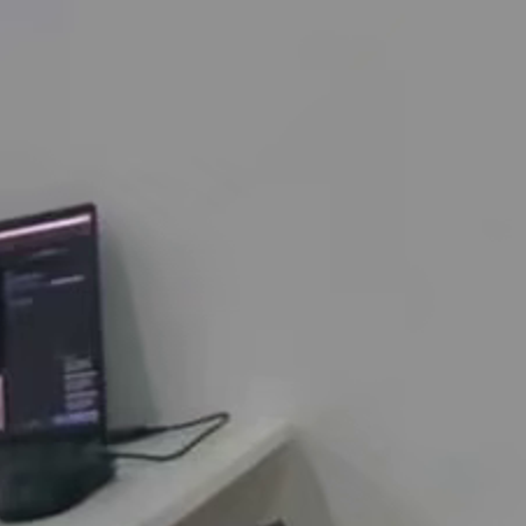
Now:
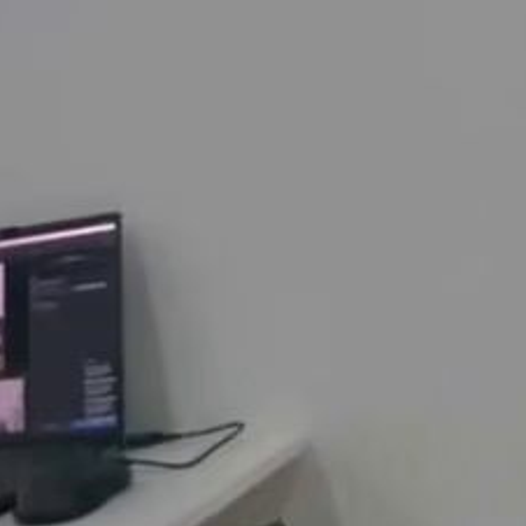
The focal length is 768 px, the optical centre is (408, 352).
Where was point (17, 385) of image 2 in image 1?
out of view
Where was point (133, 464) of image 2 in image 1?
[117, 458]
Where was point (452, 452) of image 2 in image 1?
[441, 434]
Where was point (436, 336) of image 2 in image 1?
[421, 317]
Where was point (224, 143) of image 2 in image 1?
[199, 129]
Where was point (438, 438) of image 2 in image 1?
[427, 421]
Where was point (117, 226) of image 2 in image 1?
[92, 218]
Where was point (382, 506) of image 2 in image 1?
[373, 492]
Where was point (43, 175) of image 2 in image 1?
[14, 169]
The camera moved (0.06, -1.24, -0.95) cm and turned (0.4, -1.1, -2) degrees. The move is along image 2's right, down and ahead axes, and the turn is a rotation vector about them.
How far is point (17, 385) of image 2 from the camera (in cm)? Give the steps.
Match in image 1: out of view, so can't triangulate
Depth ≈ 83.6 cm
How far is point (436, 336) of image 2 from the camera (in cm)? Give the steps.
Match in image 1: (421, 317)
Lens distortion: small
Corrected for the turn = (421, 317) rotated by (-0.4, 1.1, 2) degrees = (437, 323)
Disparity in y = 323 − 336 = -13 px
Pixels from centre = 323 − 352 = -29 px
Depth = (focal length × move down − pixels from centre × move ahead) ÷ disparity = (768 × (-1.24) − (-29) × (-0.95)) ÷ (-13) = (-952.32 − 27.55) ÷ (-13) = -979.87 ÷ (-13) = 75.4 cm
